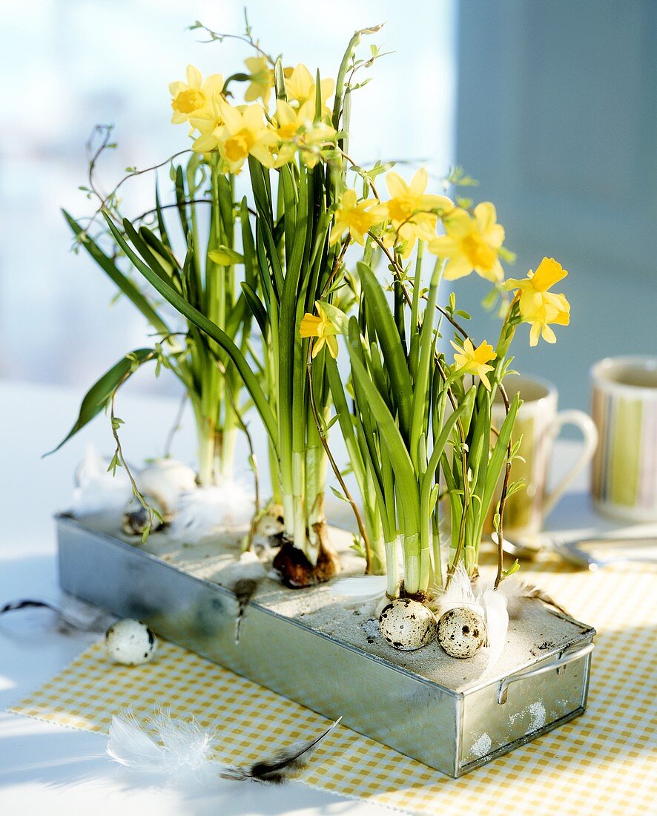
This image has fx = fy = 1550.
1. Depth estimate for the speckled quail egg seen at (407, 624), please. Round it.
76 cm, roughly.
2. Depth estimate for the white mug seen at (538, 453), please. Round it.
100 cm, roughly.
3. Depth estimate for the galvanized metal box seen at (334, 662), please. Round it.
79 cm, roughly.
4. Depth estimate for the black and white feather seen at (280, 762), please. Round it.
76 cm, roughly.
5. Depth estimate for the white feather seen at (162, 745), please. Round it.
78 cm, roughly.
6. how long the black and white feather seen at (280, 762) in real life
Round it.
It's 6 cm long.
